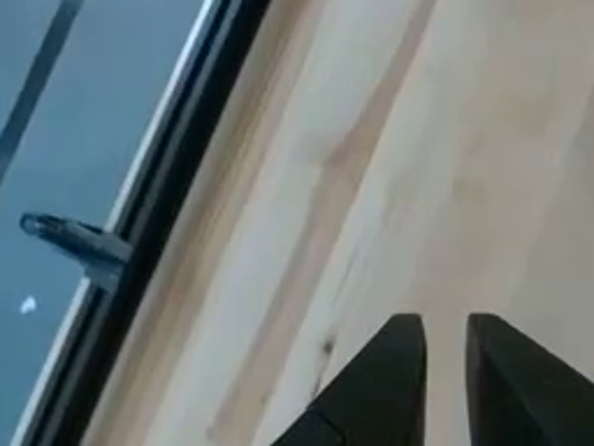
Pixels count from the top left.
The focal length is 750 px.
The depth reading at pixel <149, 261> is 40.3 cm.
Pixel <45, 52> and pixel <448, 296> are 175.6 cm apart.
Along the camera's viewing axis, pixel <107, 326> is 39.8 cm out.
